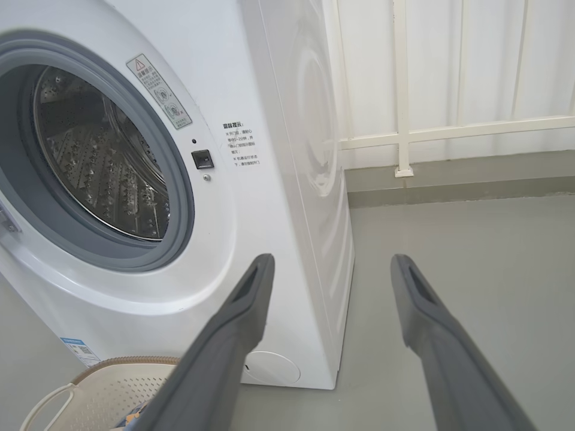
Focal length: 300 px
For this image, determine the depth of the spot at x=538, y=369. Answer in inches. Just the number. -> 17.6
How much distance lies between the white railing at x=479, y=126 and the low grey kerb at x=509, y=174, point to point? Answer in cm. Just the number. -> 20.2
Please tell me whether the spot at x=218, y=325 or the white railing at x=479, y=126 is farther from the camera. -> white railing at x=479, y=126
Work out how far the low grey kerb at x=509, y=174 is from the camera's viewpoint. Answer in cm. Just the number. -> 95.4
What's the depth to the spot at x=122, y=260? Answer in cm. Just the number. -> 48.8
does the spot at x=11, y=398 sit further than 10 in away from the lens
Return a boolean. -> True
